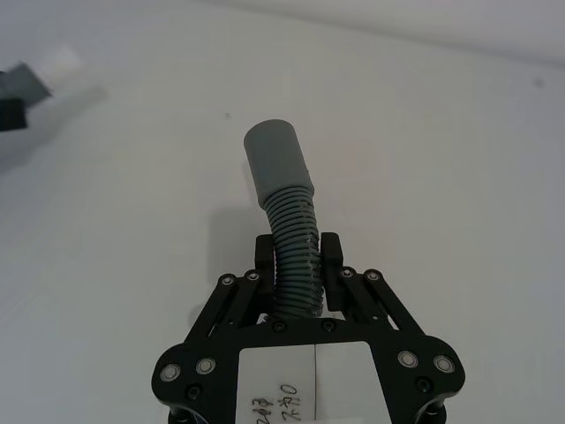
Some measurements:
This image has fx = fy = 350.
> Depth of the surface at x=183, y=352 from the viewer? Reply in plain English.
Depth: 110 mm.
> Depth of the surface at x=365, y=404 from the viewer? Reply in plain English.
Depth: 95 mm.
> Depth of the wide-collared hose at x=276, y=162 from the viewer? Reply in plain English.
Depth: 171 mm.
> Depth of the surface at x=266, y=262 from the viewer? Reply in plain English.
Depth: 157 mm.
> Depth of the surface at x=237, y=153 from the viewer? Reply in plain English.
Depth: 227 mm.
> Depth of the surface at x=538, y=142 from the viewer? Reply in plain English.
Depth: 239 mm.
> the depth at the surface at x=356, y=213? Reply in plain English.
The depth is 208 mm.
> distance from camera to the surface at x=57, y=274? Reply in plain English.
186 mm.
